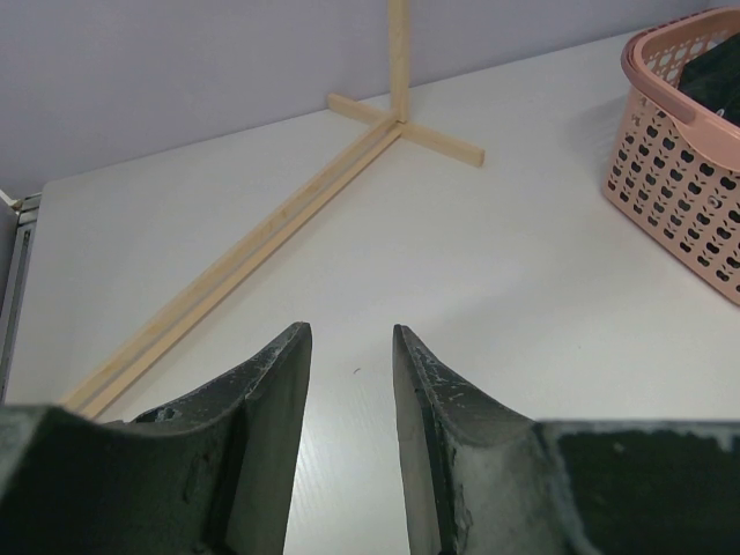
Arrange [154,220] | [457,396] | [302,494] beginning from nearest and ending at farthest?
[457,396] < [302,494] < [154,220]

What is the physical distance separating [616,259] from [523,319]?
0.456 feet

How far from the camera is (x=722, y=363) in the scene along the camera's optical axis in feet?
1.38

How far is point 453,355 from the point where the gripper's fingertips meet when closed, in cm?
31.5

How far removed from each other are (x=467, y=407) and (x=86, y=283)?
58.2cm

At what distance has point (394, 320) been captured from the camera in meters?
0.48

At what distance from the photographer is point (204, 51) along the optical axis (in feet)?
1.98

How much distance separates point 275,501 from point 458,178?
1.798 ft

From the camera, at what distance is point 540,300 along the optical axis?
0.48 metres

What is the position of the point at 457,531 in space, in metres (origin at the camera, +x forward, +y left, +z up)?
(0.064, -0.013, -0.036)

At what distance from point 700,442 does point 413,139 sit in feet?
2.15

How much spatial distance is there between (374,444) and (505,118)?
51.1 cm

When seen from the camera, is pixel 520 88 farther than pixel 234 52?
Yes

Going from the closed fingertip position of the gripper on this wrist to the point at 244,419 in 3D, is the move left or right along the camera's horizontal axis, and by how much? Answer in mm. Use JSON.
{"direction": "left", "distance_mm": 22}

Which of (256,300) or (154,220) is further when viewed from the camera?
(154,220)

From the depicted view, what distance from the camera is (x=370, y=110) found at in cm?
67.9

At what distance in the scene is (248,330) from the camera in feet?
1.58

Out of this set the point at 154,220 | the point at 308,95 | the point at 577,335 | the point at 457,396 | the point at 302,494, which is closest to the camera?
the point at 457,396

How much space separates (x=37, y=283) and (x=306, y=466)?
415 mm

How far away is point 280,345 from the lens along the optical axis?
12.1cm

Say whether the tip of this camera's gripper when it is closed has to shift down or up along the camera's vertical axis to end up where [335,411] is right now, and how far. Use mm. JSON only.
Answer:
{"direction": "down", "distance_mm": 103}

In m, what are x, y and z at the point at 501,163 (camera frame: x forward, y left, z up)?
(0.611, -0.180, 0.158)

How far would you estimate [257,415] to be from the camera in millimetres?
84

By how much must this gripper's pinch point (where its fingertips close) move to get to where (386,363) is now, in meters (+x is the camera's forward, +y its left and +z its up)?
(0.299, -0.017, -0.063)

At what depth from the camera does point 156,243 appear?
1.875ft

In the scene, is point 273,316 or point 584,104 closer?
point 273,316

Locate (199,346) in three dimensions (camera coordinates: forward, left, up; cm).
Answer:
(47.4, 17.7, -6.9)
